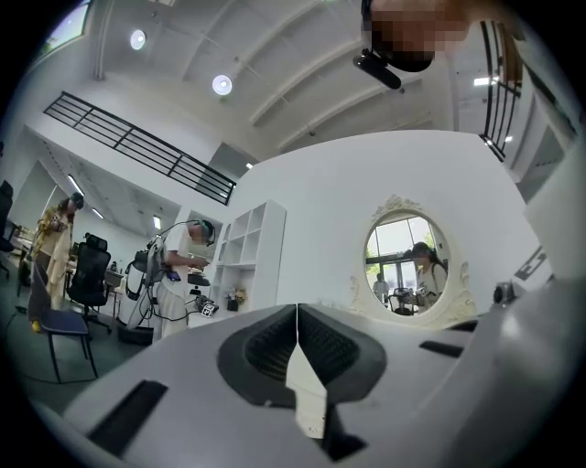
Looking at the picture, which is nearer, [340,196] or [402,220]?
[402,220]

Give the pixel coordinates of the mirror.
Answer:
[412,266]

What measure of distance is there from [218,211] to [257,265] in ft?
8.10

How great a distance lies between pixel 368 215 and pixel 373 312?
589 mm

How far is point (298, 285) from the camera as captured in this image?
101.4cm

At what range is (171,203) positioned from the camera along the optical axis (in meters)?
2.25

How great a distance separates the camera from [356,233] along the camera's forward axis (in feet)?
2.82

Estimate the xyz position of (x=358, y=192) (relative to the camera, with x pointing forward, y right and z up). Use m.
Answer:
(0.953, 0.475, 0.321)

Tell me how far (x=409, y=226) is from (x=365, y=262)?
0.33m

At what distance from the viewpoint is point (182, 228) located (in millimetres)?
1009

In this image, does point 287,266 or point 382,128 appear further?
point 382,128

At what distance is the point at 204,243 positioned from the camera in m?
1.23

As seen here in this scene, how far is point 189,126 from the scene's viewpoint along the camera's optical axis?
2.67 meters

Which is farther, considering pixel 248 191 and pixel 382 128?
pixel 382 128

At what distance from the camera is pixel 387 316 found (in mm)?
547

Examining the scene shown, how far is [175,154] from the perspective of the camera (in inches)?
93.08

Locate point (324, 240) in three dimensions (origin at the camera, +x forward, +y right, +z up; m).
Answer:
(1.009, 0.222, -0.041)

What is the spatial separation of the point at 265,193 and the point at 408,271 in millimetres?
1937
